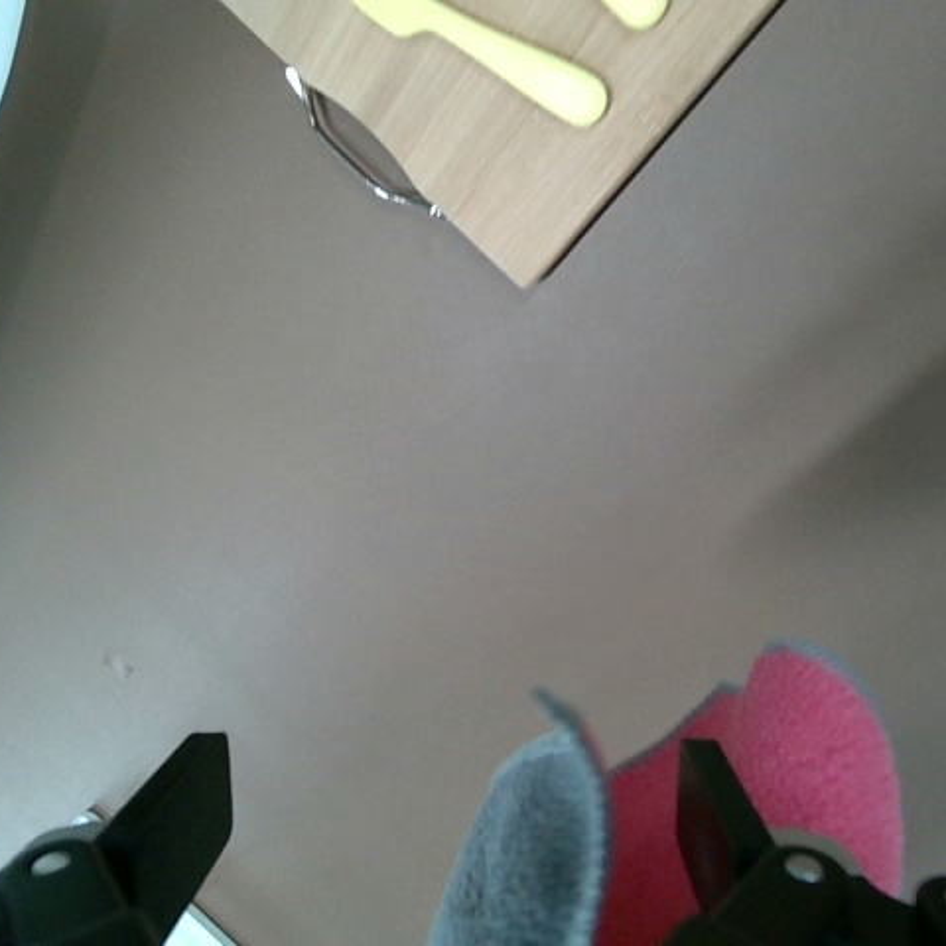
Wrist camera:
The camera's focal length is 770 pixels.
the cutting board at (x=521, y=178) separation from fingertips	299 mm
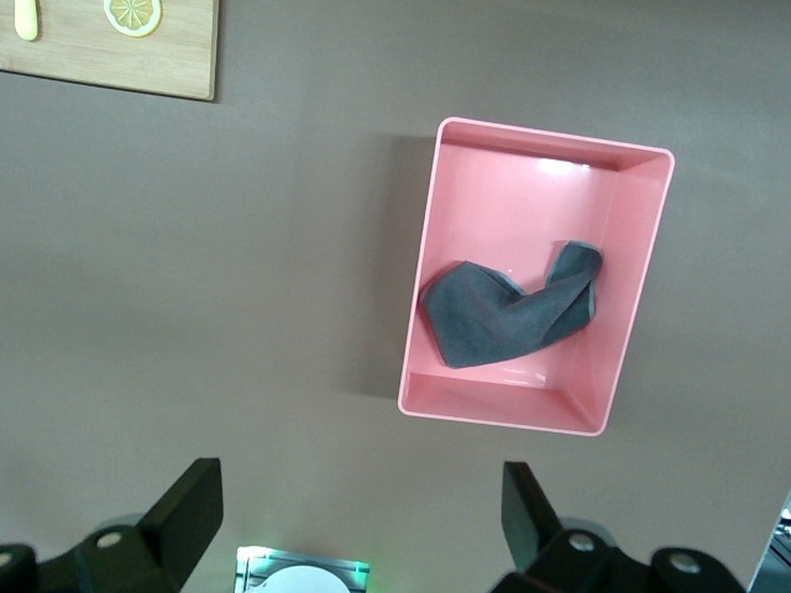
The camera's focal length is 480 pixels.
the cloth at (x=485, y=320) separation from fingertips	434 mm
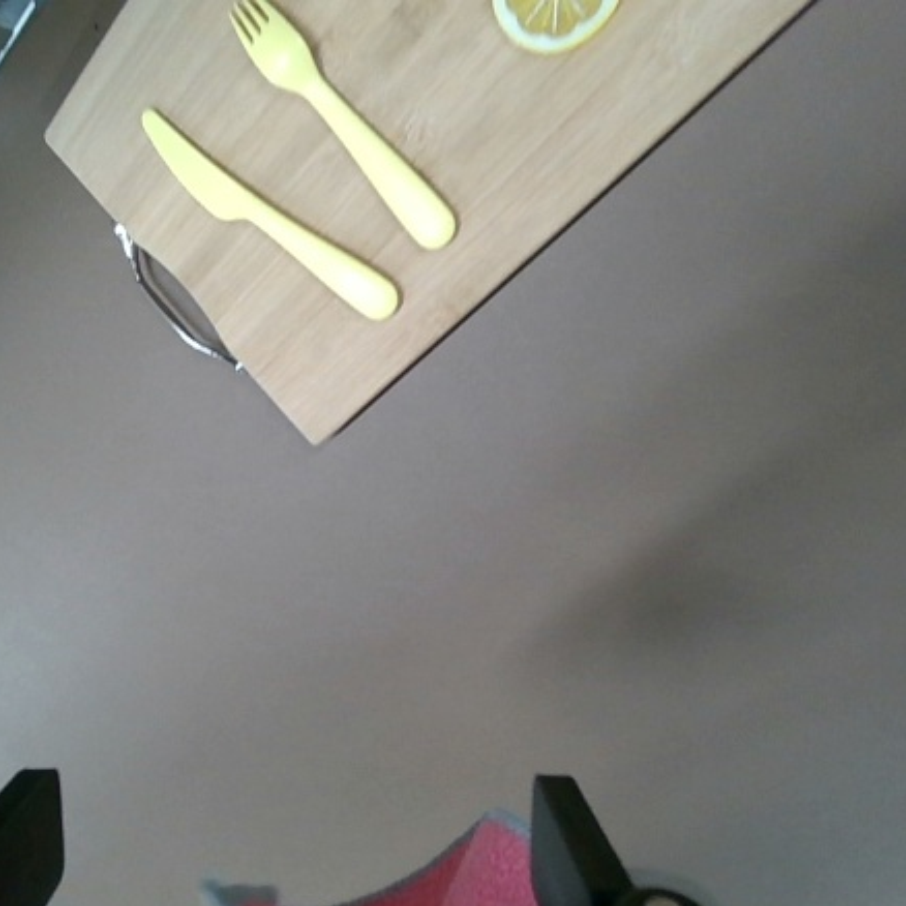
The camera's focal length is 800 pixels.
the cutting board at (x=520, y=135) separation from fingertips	327 mm
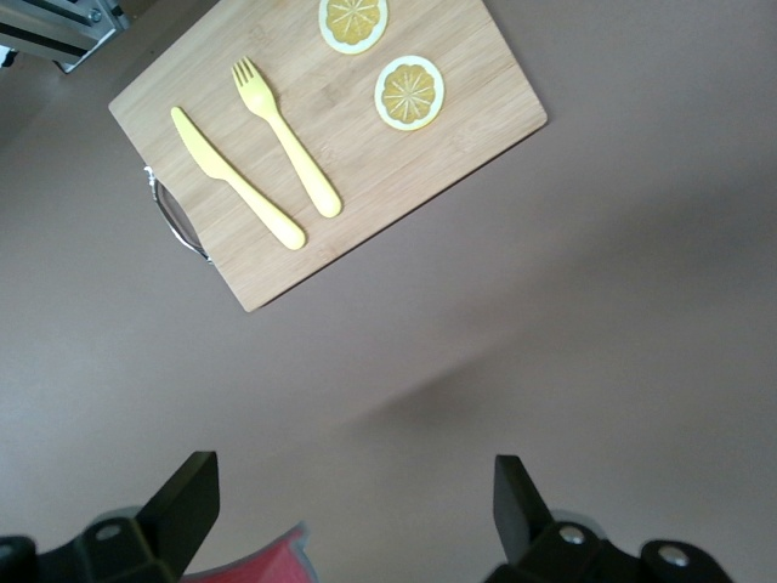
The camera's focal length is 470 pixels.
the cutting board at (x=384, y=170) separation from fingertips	301 mm
